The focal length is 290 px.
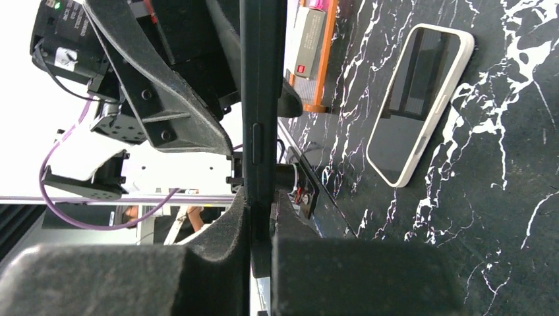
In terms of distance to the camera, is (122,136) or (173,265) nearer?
(173,265)

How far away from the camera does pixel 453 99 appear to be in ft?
0.790

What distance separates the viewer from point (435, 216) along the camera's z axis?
0.827 feet

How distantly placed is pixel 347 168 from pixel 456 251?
0.199 metres

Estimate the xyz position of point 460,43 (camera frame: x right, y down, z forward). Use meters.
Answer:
(0.142, -0.093, 0.223)

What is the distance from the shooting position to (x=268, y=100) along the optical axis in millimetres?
93

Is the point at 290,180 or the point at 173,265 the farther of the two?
the point at 290,180

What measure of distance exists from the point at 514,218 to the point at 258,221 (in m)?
0.183

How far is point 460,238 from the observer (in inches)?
8.89

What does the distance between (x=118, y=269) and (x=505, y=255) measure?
9.46 inches

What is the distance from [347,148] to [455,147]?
186mm

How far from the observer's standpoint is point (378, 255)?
33 mm

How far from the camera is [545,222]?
0.171 meters

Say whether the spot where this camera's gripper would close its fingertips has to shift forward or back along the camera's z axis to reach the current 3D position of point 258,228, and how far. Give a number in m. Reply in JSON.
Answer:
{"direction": "back", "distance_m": 0.041}

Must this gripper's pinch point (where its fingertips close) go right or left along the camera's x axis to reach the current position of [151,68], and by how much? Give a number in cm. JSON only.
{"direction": "left", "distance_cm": 6.6}

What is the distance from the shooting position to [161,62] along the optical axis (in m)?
0.166

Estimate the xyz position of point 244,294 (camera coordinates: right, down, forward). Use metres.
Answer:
(-0.009, 0.033, 0.069)

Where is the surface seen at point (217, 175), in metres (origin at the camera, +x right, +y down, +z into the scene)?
(-0.119, 0.027, 0.540)

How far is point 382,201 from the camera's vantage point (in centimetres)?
32.7

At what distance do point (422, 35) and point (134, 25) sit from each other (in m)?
0.242

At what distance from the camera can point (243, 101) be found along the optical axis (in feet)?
0.307

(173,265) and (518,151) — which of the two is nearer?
(173,265)

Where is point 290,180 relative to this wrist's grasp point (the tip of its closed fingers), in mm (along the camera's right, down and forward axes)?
(29, 23, 434)

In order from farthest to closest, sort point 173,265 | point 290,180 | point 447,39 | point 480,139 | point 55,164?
point 290,180 > point 55,164 > point 447,39 > point 480,139 > point 173,265

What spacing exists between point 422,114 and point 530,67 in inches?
3.31

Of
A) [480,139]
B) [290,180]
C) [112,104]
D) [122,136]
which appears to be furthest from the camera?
[290,180]

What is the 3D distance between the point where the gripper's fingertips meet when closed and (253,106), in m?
0.066
